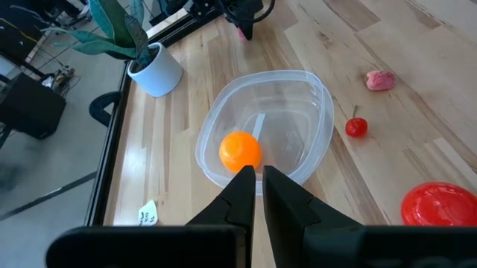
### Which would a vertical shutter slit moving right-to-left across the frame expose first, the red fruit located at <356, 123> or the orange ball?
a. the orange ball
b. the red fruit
b

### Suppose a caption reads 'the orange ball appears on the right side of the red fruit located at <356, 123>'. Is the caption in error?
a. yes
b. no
a

